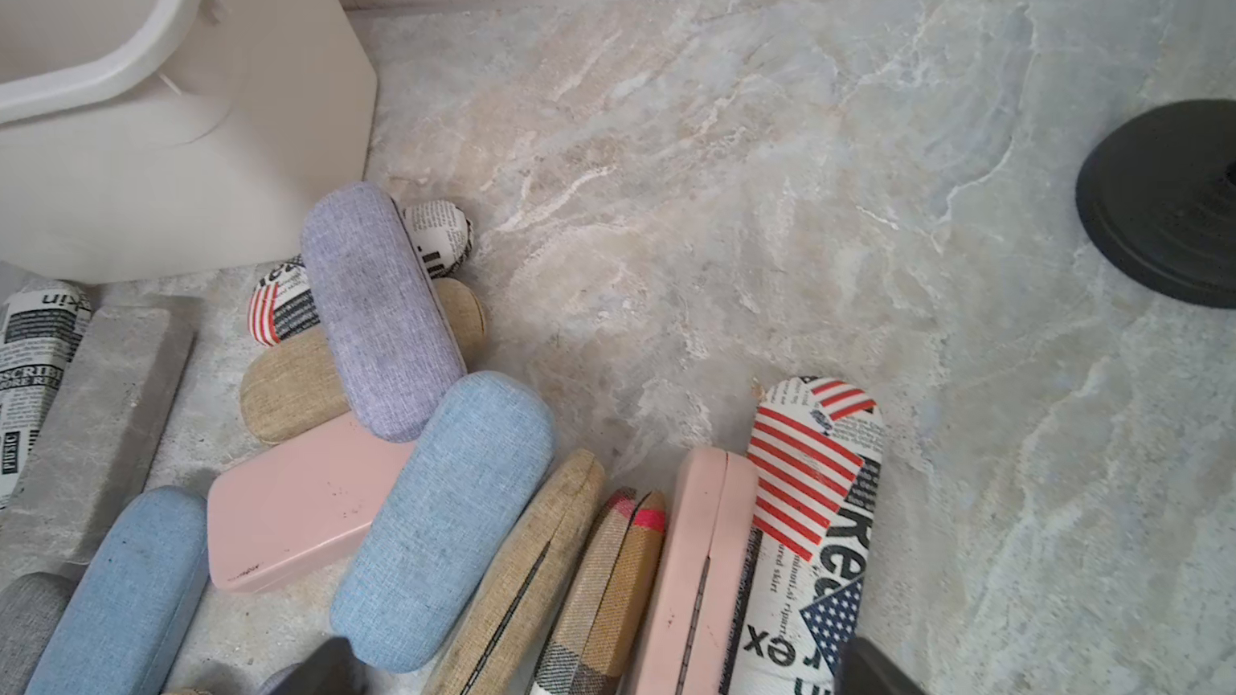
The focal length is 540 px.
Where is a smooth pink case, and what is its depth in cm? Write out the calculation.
Pixel: (293, 506)
Edges: (280, 443), (335, 560)
Size in pixels = sqrt((335 - 280)^2 + (560 - 443)^2) = 129 px
True size: about 7.2 cm
Distance = focal length * true size / size in pixels = 540 * 7.2 / 129 = 30.1 cm
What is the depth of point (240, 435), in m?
0.37
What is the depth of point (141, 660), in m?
0.31
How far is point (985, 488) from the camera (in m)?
0.27
